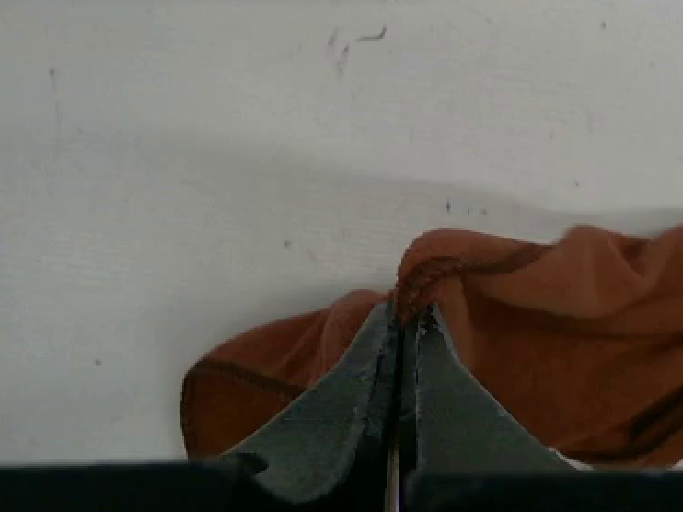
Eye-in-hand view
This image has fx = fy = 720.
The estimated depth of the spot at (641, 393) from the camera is 32.4 cm.
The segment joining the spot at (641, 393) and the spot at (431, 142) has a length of 15.4 cm.
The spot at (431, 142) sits 34.2 cm from the camera.
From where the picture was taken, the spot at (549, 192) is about 34.8 cm away.
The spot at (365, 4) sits 34.5 cm from the camera.
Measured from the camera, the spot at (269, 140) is 33.2 cm away.
